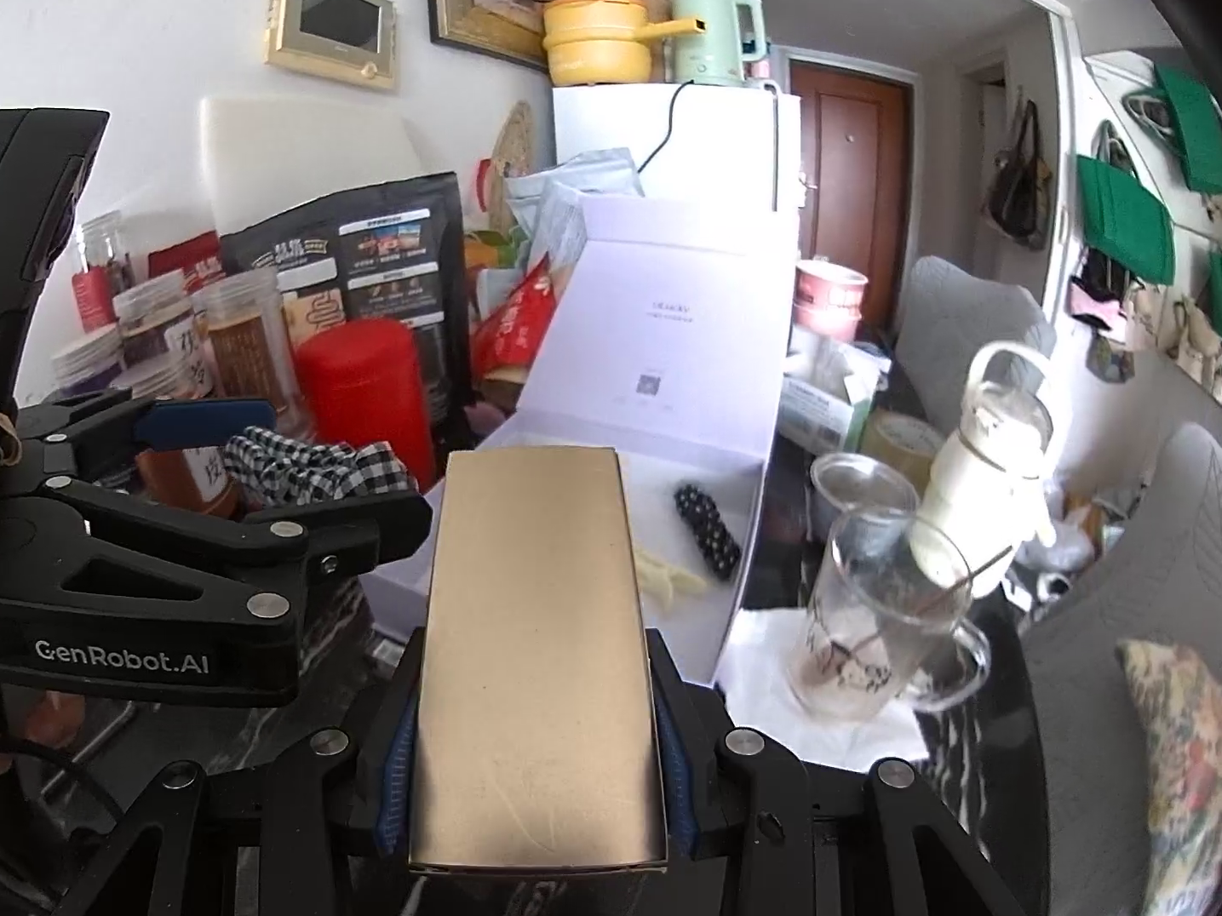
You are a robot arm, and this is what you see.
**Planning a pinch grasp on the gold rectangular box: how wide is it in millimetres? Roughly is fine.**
About 44 millimetres, judging by the image.

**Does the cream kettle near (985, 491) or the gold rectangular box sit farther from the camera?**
The farther one is the cream kettle.

